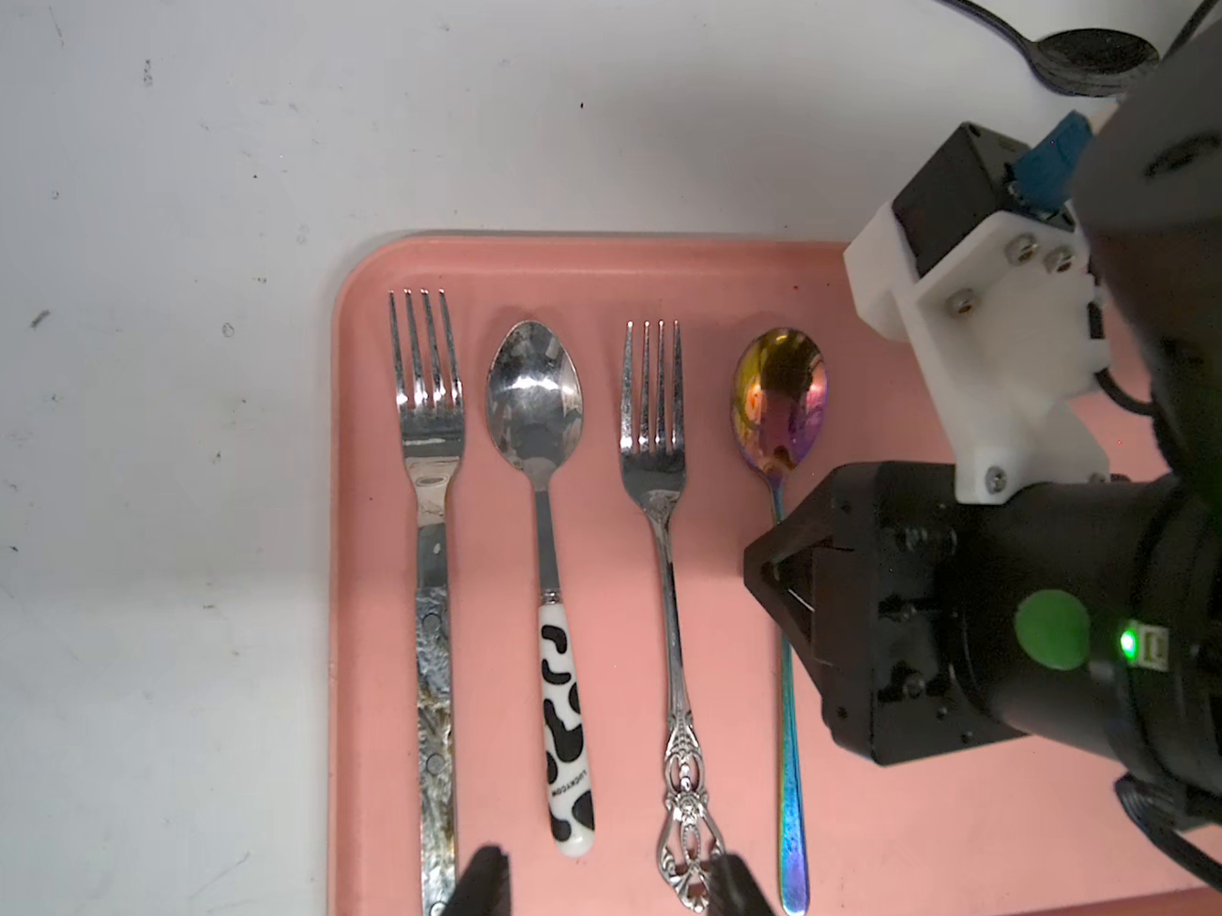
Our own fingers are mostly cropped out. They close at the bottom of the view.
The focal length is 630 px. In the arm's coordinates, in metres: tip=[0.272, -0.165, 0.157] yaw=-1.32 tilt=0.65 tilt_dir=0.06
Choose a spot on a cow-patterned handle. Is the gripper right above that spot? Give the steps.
Cow-patterned handle: pixel (565, 720)
Going straight down, the gripper lands at: (561, 735)
Error right in the picture ≈ 0.001 m
Error up in the picture ≈ 0.005 m
Picture right, in the arm's axes = (cos(yaw), sin(yaw)) = (cos(-1.32), sin(-1.32)) = (0.248, -0.969)
Picture up, in the arm's axes = (-sin(yaw), cos(yaw)) = (0.969, 0.248)
Move = error right × picture right + error up × picture up = 0.001 × (0.248, -0.969) + 0.005 × (0.969, 0.248) = (0.005, 0.000) m
Target = tip + move = (0.272, -0.165) + (0.005, 0.000) = (0.277, -0.165) m
Length of the move = √(0.005² + 0.000²) = 0.005 m
Lined up (within 0.02 m)? 0.005 < 0.02, so yes
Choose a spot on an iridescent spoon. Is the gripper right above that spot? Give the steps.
Iridescent spoon: pixel (779, 398)
Going straight down, the gripper lands at: (561, 735)
Error right in the picture ≈ 0.081 m
Error up in the picture ≈ 0.116 m
Picture right, in the arm's axes = (cos(yaw), sin(yaw)) = (cos(-1.32), sin(-1.32)) = (0.248, -0.969)
Picture up, in the arm's axes = (-sin(yaw), cos(yaw)) = (0.969, 0.248)
Move = error right × picture right + error up × picture up = 0.081 × (0.248, -0.969) + 0.116 × (0.969, 0.248) = (0.132, -0.050) m
Target = tip + move = (0.272, -0.165) + (0.132, -0.050) = (0.404, -0.215) m
Length of the move = √(0.132² + (-0.050)²) = 0.141 m
Lined up (within 0.02 m)? 0.141 ≥ 0.02, so no
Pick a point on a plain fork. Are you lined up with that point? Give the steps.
Plain fork: pixel (430, 457)
Going straight down, the gripper lands at: (561, 735)
Error right in the picture ≈ -0.052 m
Error up in the picture ≈ 0.096 m
Picture right, in the arm's axes = (cos(yaw), sin(yaw)) = (cos(-1.32), sin(-1.32)) = (0.248, -0.969)
Picture up, in the arm's axes = (-sin(yaw), cos(yaw)) = (0.969, 0.248)
Move = error right × picture right + error up × picture up = -0.052 × (0.248, -0.969) + 0.096 × (0.969, 0.248) = (0.080, 0.074) m
Target = tip + move = (0.272, -0.165) + (0.080, 0.074) = (0.352, -0.091) m
Length of the move = √(0.080² + 0.074²) = 0.109 m
Lined up (within 0.02 m)? 0.109 ≥ 0.02, so no
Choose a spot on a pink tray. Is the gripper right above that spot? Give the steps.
Pink tray: pixel (943, 847)
Going straight down, the gripper lands at: (561, 735)
Error right in the picture ≈ 0.152 m
Error up in the picture ≈ -0.045 m
Picture right, in the arm's axes = (cos(yaw), sin(yaw)) = (cos(-1.32), sin(-1.32)) = (0.248, -0.969)
Picture up, in the arm's axes = (-sin(yaw), cos(yaw)) = (0.969, 0.248)
Move = error right × picture right + error up × picture up = 0.152 × (0.248, -0.969) + (-0.045) × (0.969, 0.248) = (-0.006, -0.158) m
Target = tip + move = (0.272, -0.165) + (-0.006, -0.158) = (0.266, -0.323) m
Length of the move = √((-0.006)² + (-0.158)²) = 0.158 m
Lined up (within 0.02 m)? 0.158 ≥ 0.02, so no
